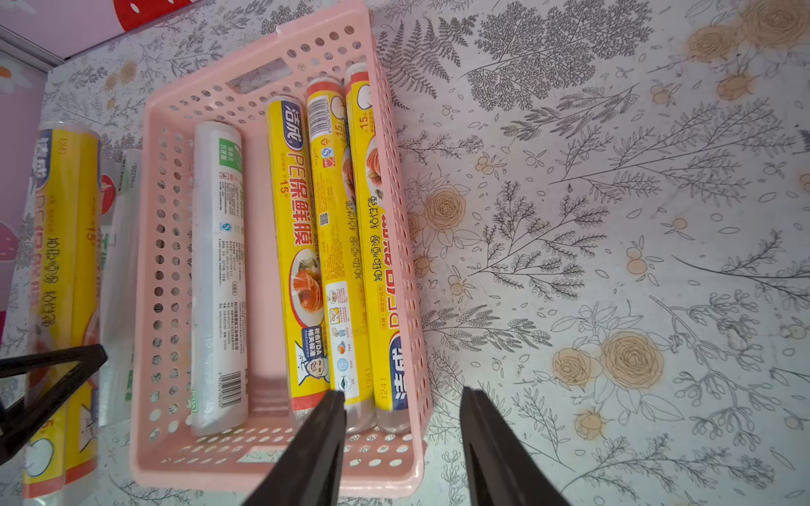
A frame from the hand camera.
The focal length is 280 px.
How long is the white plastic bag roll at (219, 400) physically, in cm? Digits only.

30.0

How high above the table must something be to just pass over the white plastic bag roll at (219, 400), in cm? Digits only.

4.8

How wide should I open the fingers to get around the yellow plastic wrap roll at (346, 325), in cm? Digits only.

3.6

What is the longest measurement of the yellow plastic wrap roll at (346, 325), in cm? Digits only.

30.2

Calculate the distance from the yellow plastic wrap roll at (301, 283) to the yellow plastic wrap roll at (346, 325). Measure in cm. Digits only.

5.9

